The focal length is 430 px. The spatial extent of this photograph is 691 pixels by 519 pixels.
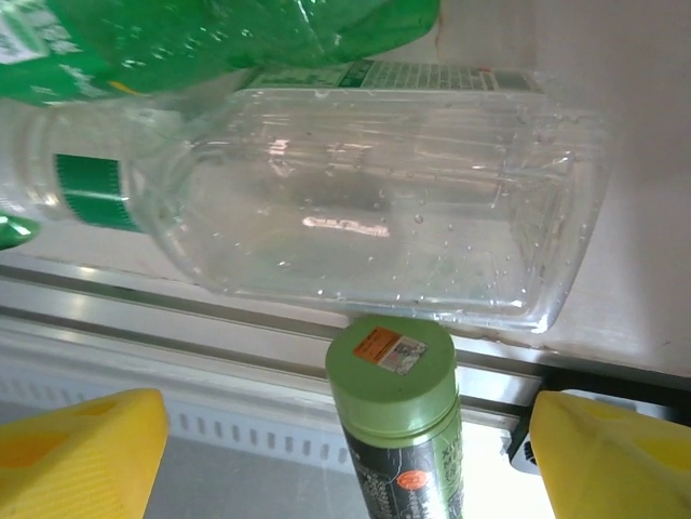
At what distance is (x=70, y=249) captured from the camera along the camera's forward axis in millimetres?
189

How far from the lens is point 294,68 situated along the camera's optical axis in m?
0.09

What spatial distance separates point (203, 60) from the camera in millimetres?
90

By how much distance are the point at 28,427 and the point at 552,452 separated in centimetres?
9.9

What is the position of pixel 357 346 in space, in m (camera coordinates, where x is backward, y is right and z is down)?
(-0.167, 0.006, 0.034)

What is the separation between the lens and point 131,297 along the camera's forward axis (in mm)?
202

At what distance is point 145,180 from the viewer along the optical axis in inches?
4.22

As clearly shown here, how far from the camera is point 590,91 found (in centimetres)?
12.1

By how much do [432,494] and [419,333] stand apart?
0.212 ft

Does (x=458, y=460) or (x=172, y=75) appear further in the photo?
(x=458, y=460)

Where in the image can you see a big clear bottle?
(378, 205)

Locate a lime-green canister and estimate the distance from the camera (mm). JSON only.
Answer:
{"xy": [402, 433], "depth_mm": 148}

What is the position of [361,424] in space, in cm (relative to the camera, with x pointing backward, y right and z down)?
(-15.2, 0.6, 5.9)

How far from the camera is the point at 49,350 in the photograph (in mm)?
234

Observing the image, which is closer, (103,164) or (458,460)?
(103,164)

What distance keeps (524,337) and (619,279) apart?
1.68 inches

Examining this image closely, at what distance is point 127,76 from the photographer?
9.0 cm

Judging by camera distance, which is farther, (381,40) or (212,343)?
(212,343)

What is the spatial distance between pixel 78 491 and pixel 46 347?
0.21 meters
